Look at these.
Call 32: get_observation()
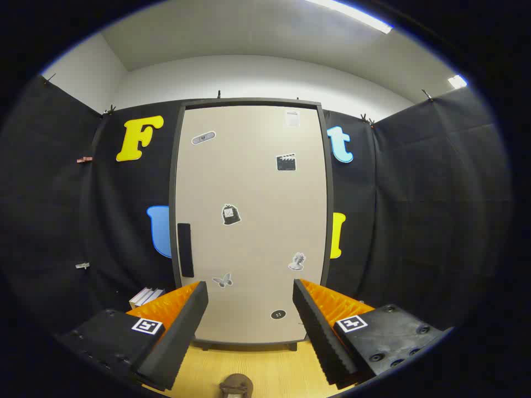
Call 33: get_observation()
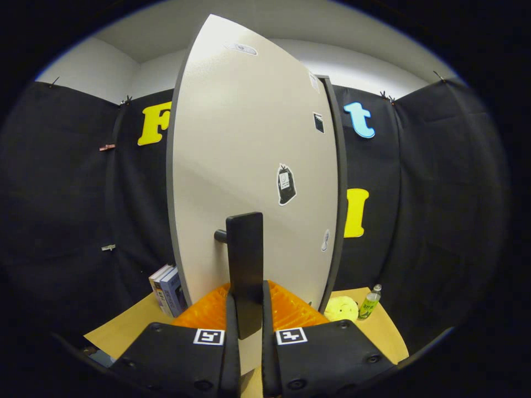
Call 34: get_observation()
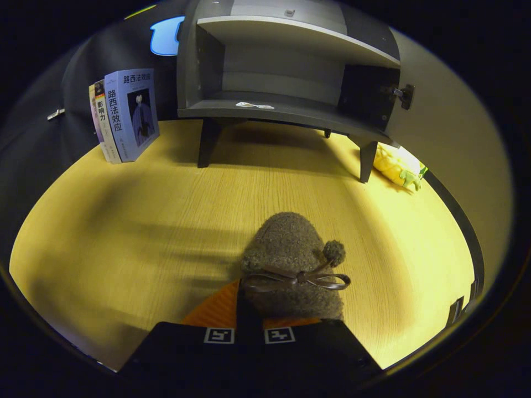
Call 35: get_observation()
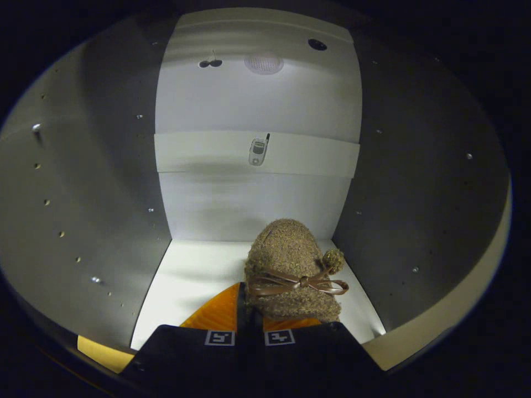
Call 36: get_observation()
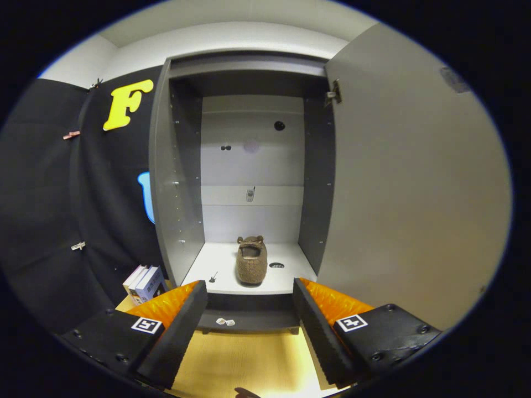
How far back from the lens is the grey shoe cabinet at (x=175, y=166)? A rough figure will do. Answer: about 38 cm
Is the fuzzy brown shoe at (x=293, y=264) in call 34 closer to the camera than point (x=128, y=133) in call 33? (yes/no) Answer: yes
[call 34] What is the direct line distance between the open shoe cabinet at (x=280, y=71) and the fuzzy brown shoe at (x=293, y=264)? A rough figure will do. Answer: about 53 cm
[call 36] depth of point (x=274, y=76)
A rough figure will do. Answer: about 35 cm
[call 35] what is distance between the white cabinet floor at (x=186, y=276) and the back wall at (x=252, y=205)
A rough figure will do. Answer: about 17 cm
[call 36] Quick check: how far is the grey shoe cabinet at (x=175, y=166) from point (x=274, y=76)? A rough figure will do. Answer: about 36 cm
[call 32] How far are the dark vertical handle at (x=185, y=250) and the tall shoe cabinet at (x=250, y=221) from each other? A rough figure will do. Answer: about 17 cm
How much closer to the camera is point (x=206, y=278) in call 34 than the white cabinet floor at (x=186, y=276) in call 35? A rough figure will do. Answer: 7 cm
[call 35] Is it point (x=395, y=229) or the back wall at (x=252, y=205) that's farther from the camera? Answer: the back wall at (x=252, y=205)
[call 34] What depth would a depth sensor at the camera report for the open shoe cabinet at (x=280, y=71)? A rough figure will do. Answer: about 38 cm
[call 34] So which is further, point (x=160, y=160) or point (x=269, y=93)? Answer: point (x=269, y=93)
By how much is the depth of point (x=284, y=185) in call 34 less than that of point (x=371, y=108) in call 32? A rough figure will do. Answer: 84 cm
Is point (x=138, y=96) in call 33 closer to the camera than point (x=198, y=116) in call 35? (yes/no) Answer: no
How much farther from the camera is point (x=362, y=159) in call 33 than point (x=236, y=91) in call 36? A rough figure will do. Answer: 45 cm
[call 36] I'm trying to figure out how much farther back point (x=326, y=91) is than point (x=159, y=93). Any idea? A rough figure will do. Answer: about 8 cm
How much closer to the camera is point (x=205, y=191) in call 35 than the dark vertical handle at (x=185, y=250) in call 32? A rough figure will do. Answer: 9 cm
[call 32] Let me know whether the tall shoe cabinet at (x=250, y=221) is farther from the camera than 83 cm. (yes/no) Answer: no
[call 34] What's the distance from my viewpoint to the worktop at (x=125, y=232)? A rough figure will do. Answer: about 19 cm
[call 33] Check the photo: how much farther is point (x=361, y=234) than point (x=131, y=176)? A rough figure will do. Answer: about 13 cm
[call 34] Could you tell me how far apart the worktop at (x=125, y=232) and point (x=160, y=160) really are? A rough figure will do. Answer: about 20 cm
